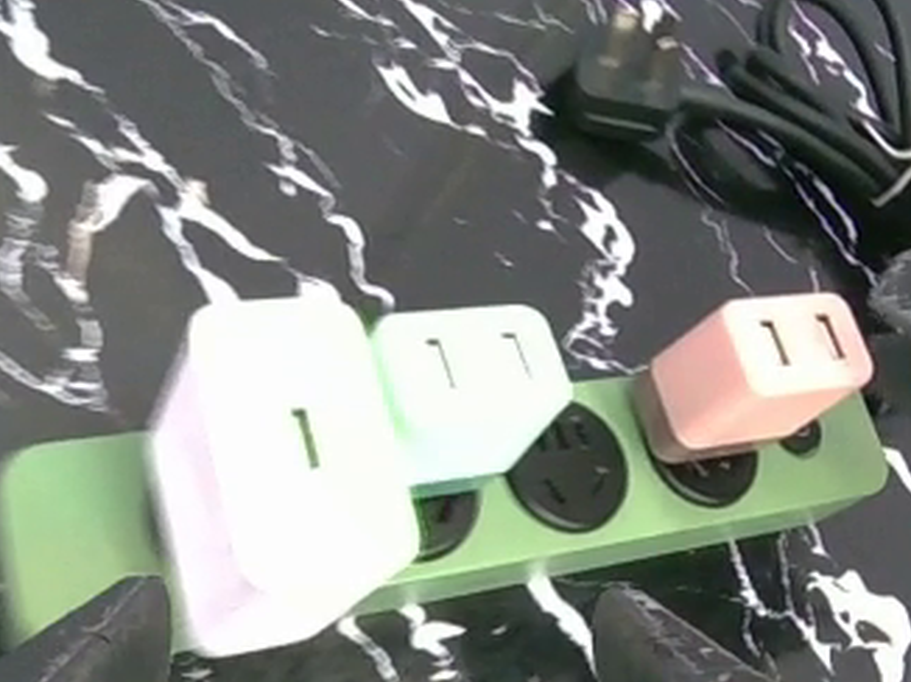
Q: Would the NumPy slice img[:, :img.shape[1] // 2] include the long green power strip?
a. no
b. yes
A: b.
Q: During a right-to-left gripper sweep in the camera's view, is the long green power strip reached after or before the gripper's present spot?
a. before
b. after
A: b.
